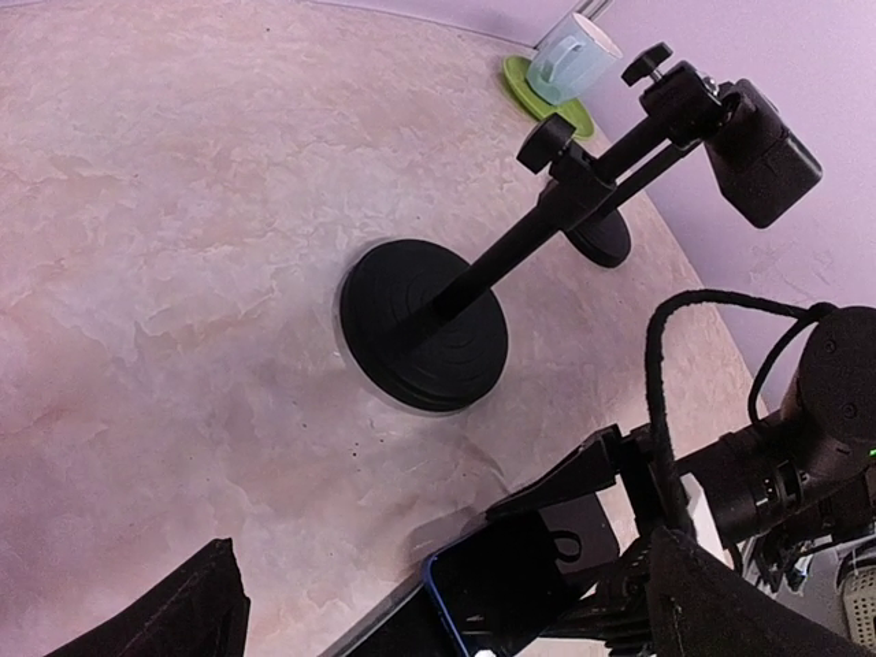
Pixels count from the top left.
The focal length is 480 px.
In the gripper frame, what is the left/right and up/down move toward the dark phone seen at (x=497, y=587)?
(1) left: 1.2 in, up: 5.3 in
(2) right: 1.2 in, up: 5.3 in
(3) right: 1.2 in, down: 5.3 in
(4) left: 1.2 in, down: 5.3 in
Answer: 3
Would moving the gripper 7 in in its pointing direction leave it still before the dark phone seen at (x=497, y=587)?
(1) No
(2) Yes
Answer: 1
